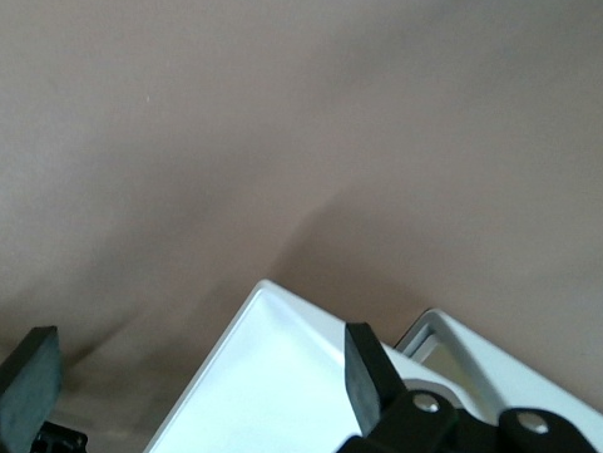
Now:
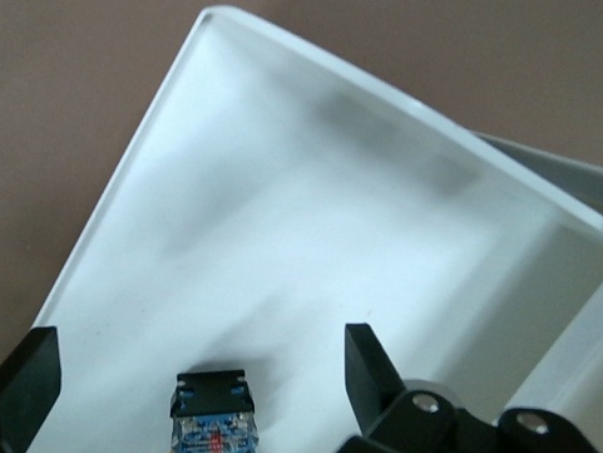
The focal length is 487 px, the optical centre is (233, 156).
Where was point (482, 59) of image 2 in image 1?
[476, 258]
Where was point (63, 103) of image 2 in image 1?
[157, 280]
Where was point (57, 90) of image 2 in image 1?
[153, 272]
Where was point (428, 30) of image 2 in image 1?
[433, 237]
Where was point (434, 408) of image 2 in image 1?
on the gripper
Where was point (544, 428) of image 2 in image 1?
on the gripper
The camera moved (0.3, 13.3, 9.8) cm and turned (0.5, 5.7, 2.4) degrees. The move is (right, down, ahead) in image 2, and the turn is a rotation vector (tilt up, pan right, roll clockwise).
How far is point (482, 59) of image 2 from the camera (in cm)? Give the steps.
Same point in image 1: (476, 258)
Lens distortion: small
With the camera's turn undone = (476, 258) rotated by (-0.5, -5.7, -2.4) degrees = (422, 249)
Parallax in y = 249 − 59 = 190 px
Pixels from centre = 249 − 156 = 93 px
Depth = (focal length × move down − pixels from centre × move ahead) ÷ parallax = (487 × 13.3 − 93 × 9.8) ÷ 190 = (6477.1 − 911.4) ÷ 190 = 5565.7 ÷ 190 = 29.3 cm
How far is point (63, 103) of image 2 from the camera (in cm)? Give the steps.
Same point in image 1: (157, 280)
Lens distortion: small
With the camera's turn undone = (157, 280) rotated by (-0.5, -5.7, -2.4) degrees = (112, 291)
Parallax in y = 291 − 103 = 188 px
Pixels from centre = 291 − 156 = 135 px
Depth = (focal length × move down − pixels from centre × move ahead) ÷ parallax = (487 × 13.3 − 135 × 9.8) ÷ 188 = (6477.1 − 1323) ÷ 188 = 5154.1 ÷ 188 = 27.4 cm
